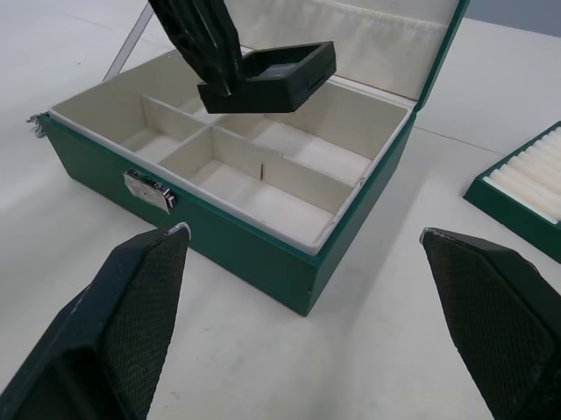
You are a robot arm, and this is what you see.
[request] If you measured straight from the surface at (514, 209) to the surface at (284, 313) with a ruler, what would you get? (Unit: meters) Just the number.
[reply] 0.194
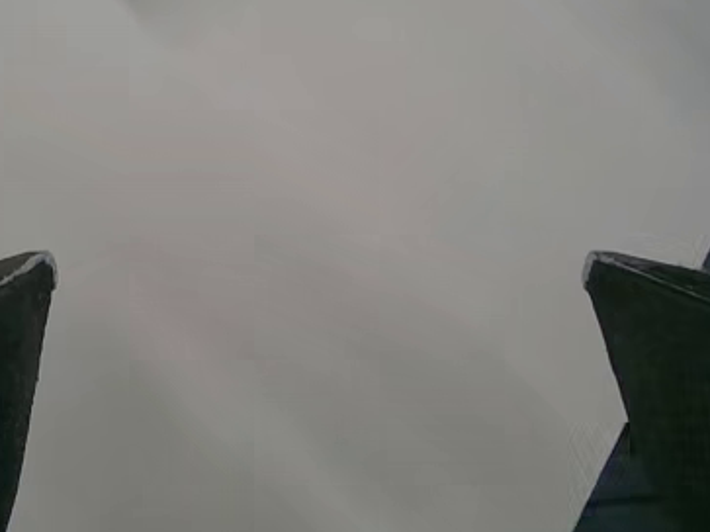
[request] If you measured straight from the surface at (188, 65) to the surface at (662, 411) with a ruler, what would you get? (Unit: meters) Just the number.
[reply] 0.140
